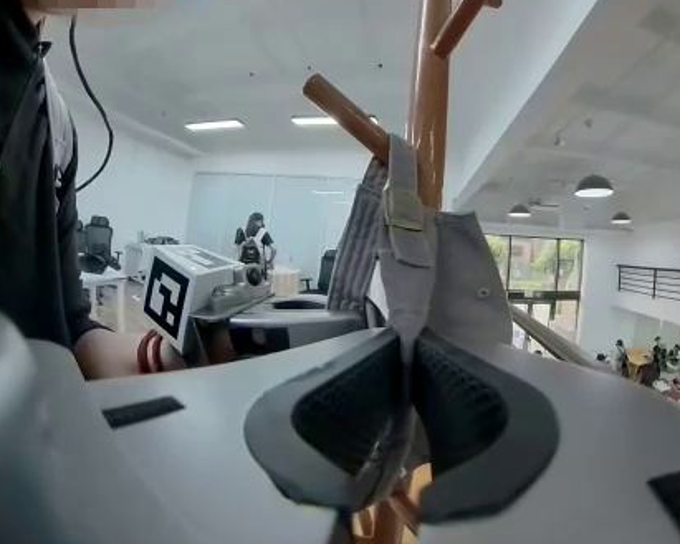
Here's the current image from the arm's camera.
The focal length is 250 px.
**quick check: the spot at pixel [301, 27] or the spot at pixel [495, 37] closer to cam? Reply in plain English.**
It's the spot at pixel [495, 37].

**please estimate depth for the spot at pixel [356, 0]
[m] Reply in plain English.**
It's 1.52 meters away.

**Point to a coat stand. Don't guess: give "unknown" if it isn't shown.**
[430, 42]

